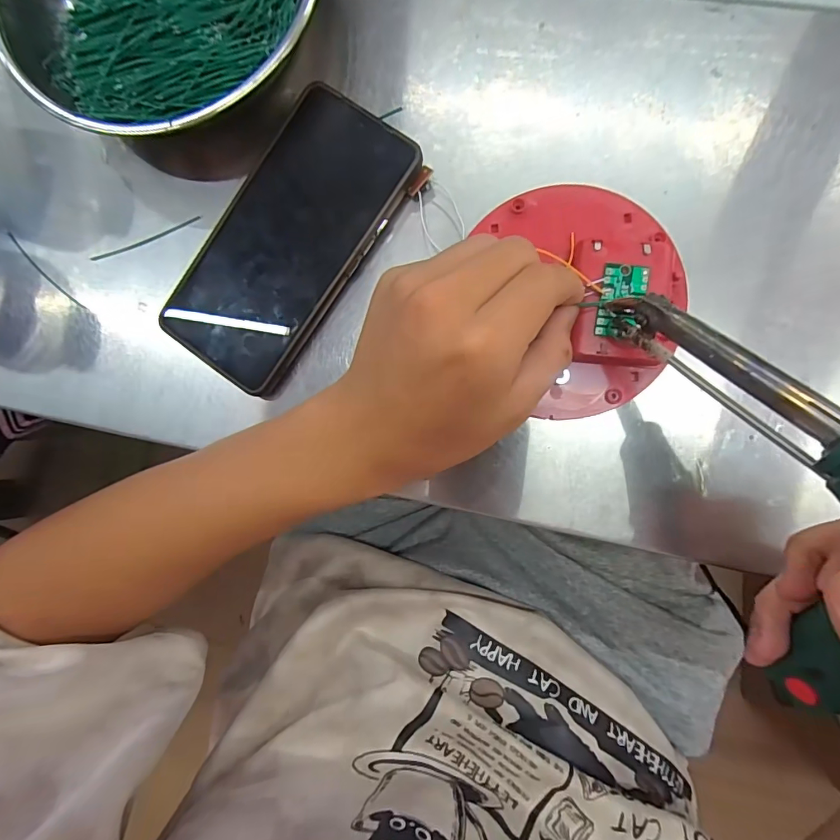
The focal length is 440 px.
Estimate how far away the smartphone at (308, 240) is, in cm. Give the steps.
Opposite edges: (373, 115), (209, 366)
Actual size across the line of sight ≈ 16.7 cm
Size in pixels = √((373 - 209)² + (366 - 115)²) = 300 px
Distance from the camera = focal length · actual size / size in pixels = 440 · 16.7 / 300 = 24.5 cm
